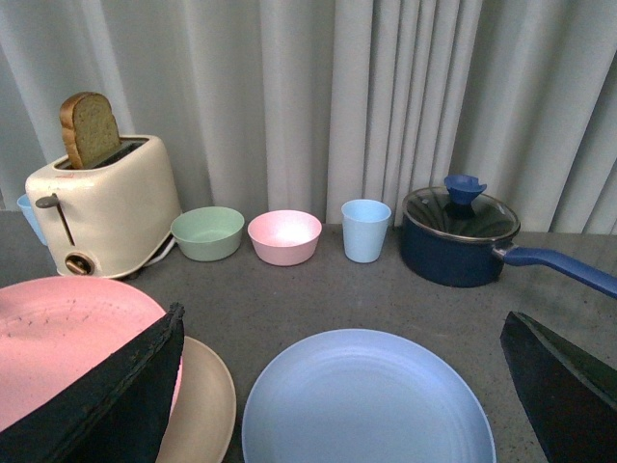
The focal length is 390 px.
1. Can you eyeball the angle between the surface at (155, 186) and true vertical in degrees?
5
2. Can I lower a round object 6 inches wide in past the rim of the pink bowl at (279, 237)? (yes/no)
no
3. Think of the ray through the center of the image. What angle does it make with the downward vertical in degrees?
59
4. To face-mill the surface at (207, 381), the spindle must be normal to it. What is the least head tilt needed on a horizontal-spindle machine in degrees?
60
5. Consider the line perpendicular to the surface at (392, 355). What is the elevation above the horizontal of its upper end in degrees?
60
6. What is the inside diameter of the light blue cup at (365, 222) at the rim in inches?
3
